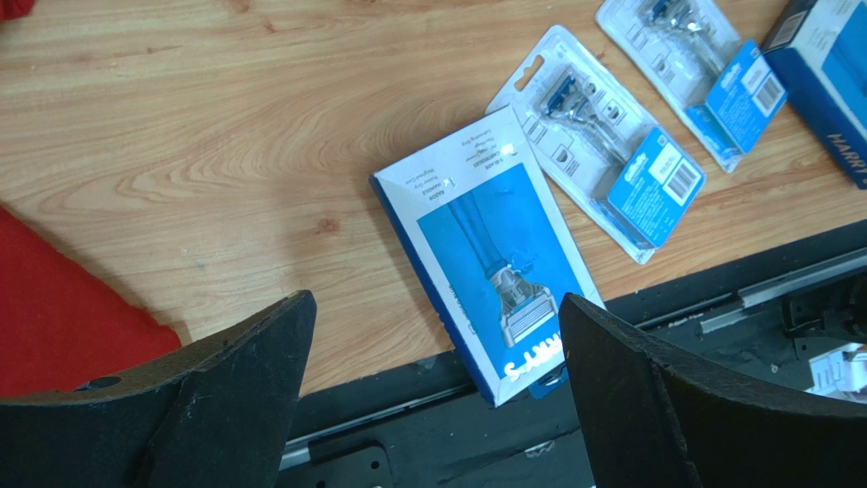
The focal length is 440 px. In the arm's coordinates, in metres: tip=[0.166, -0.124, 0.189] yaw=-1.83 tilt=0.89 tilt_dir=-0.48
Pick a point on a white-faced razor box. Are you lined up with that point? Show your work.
White-faced razor box: pixel (464, 195)
Going straight down, the gripper lands at: (373, 269)
Error right in the image ≈ 0.058 m
Error up in the image ≈ 0.054 m
Image right, in the arm's axes = (cos(yaw), sin(yaw)) = (cos(-1.83), sin(-1.83)) = (-0.256, -0.967)
Image up, in the arm's axes = (-sin(yaw), cos(yaw)) = (0.967, -0.256)
Move = error right × image right + error up × image up = 0.058 × (-0.256, -0.967) + 0.054 × (0.967, -0.256) = (0.037, -0.070) m
Target = tip + move = (0.166, -0.124) + (0.037, -0.070) = (0.203, -0.194) m
Distance to move = √(0.037² + (-0.070)²) = 0.079 m
Lined up (within 0.02 m)? 0.079 ≥ 0.02, so no
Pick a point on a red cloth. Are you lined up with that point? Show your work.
Red cloth: pixel (76, 336)
Going straight down, the gripper lands at: (373, 269)
Error right in the image ≈ -0.178 m
Error up in the image ≈ -0.037 m
Image right, in the arm's axes = (cos(yaw), sin(yaw)) = (cos(-1.83), sin(-1.83)) = (-0.256, -0.967)
Image up, in the arm's axes = (-sin(yaw), cos(yaw)) = (0.967, -0.256)
Move = error right × image right + error up × image up = -0.178 × (-0.256, -0.967) + (-0.037) × (0.967, -0.256) = (0.010, 0.182) m
Target = tip + move = (0.166, -0.124) + (0.010, 0.182) = (0.176, 0.058) m
Distance to move = √(0.010² + 0.182²) = 0.182 m
Lined up (within 0.02 m)? 0.182 ≥ 0.02, so no
